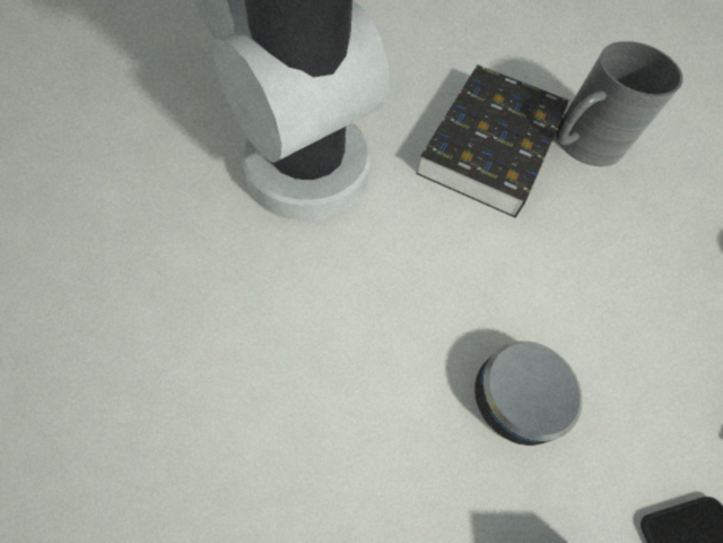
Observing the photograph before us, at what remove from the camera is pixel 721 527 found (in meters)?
0.365

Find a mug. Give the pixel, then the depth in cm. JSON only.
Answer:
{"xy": [618, 103], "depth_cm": 48.0}

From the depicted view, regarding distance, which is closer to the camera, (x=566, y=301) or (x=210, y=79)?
(x=566, y=301)

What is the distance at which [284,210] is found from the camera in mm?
474

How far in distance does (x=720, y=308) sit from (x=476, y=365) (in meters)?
0.275

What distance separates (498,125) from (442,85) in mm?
118

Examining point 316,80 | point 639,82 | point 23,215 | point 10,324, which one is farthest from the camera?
point 639,82

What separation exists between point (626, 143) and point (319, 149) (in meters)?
0.358

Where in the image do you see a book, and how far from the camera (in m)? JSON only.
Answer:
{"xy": [494, 140], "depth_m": 0.522}

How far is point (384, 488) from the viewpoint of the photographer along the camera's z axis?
0.370 meters

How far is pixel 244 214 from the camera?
48.7cm

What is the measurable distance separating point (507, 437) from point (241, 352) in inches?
9.66

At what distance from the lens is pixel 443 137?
51.9cm

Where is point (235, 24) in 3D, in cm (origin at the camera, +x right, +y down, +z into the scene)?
(-12.8, -25.0, 45.9)

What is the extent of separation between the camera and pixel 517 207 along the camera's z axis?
0.497 metres

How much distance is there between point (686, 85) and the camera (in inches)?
25.23

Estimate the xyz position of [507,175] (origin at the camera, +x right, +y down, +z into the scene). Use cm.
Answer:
(16.1, -10.5, 49.8)

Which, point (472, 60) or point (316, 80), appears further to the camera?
point (472, 60)

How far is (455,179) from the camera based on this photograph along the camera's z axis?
50.9 centimetres

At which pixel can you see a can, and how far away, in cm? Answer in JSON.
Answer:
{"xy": [528, 394], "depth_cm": 37.9}
